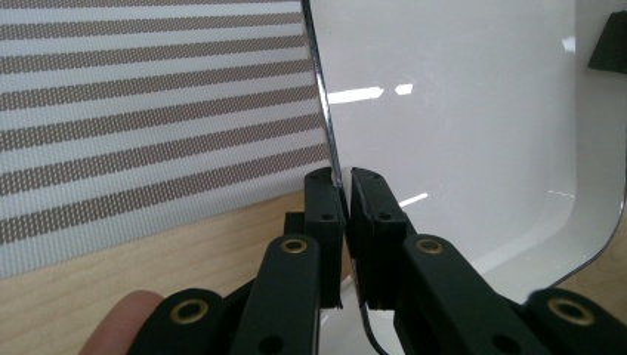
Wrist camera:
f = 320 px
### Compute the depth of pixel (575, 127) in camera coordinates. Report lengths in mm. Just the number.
159

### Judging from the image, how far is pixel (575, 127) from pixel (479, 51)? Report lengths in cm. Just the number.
6.8

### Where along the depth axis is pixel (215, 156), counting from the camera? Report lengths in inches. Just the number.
7.3

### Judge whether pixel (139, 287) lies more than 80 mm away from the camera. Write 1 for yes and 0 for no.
1

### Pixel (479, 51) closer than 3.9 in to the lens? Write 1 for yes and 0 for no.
0

